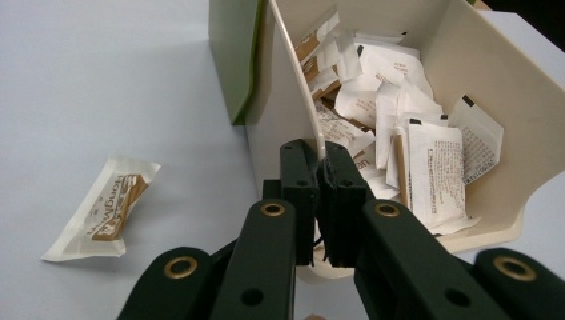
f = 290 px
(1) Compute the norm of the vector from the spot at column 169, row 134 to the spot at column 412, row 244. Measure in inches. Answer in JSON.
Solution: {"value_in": 7.7}
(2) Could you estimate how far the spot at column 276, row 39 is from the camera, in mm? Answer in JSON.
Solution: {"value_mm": 122}
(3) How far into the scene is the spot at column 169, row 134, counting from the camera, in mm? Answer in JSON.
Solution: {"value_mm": 216}
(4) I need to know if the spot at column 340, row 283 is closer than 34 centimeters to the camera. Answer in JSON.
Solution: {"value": true}
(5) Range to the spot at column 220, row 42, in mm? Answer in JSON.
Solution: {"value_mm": 237}
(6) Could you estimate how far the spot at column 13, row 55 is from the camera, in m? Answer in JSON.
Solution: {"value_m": 0.230}
